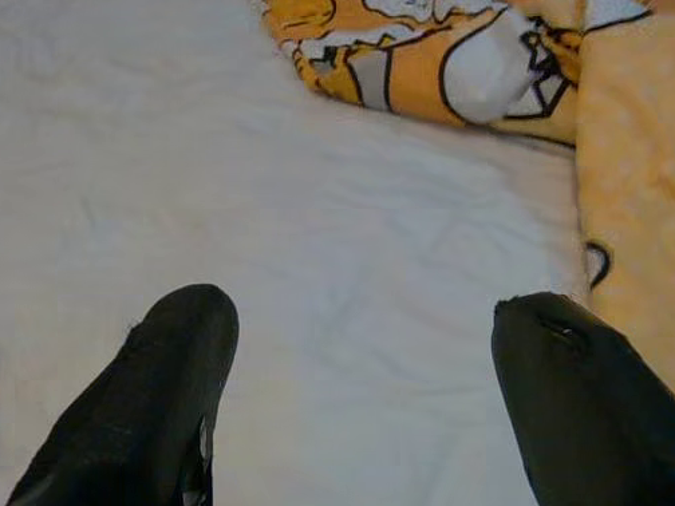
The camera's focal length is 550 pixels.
Query: is the spot at pixel [160, 370] further away than 4.1 cm from cam
Result: yes
Query: how about the spot at pixel [395, 305], is it farther than 70 cm from the camera
Result: no
Query: camera to the spot at pixel [239, 193] distance pls
Report lengths in cm.
Result: 47.7 cm
Query: The spot at pixel [315, 501] further away than the spot at pixel [267, 279]?
Result: no
